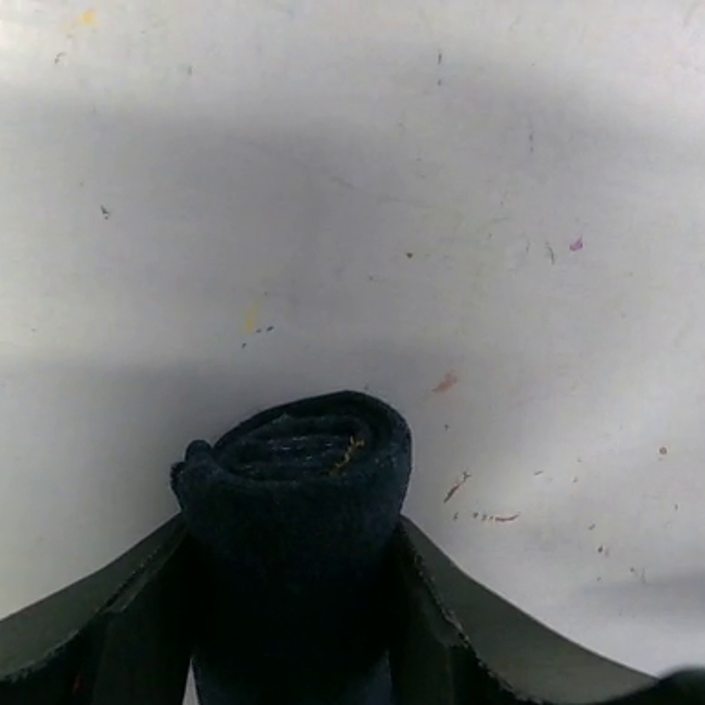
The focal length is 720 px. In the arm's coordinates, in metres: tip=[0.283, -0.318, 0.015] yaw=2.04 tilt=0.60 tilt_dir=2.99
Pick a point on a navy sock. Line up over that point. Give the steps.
Navy sock: at (294, 548)
Spot straight below the gripper: (288, 527)
Offset right in the image ≈ -0.007 m
Offset up in the image ≈ 0.010 m (measured in the arm's xy plane; from this camera angle, the point appears below the landing spot)
Image right, in the arm's axes = (cos(yaw), sin(yaw)) = (cos(2.04), sin(2.04)) = (-0.452, 0.892)
Image up, in the arm's axes = (-sin(yaw), cos(yaw)) = (-0.892, -0.452)
Move = offset right × image right + offset up × image up = -0.007 × (-0.452, 0.892) + 0.010 × (-0.892, -0.452) = (-0.006, -0.011) m
Goal = tip + move = (0.283, -0.318) + (-0.006, -0.011) = (0.277, -0.329) m
Distance to move = √((-0.006)² + (-0.011)²) = 0.013 m
Lined up to begin with (within 0.02 m)? 0.013 < 0.02, so yes
